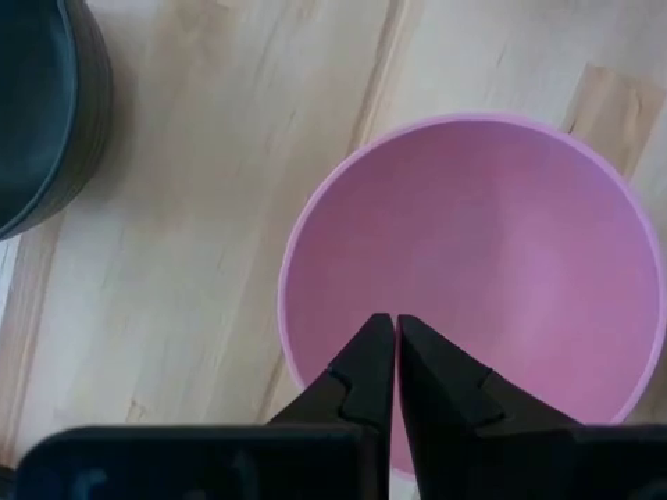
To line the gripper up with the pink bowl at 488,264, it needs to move 6.2 cm to the right.
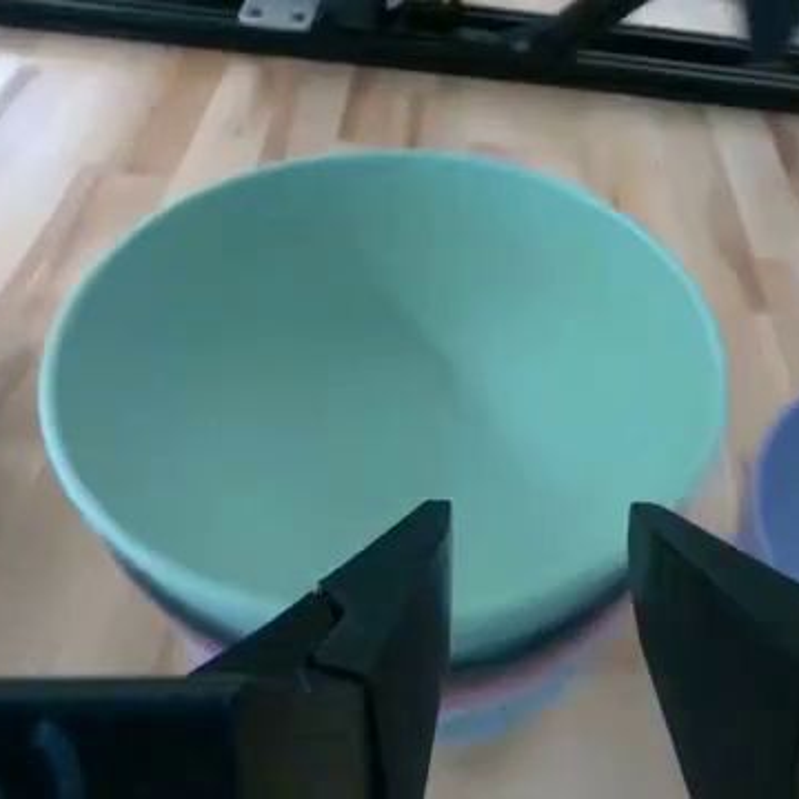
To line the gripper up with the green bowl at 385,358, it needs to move 3.9 cm to the left.
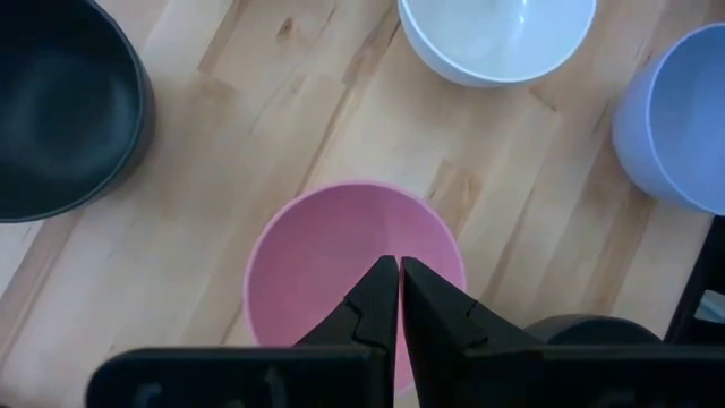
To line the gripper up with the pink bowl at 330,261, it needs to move 4.1 cm to the left.
